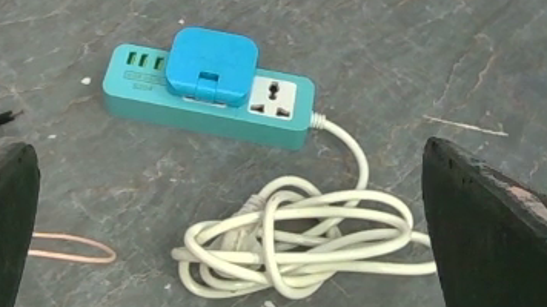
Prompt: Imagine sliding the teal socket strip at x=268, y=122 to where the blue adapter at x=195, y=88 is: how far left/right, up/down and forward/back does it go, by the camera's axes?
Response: 0.053 m left, 0.025 m up, 0.007 m back

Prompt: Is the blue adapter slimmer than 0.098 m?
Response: Yep

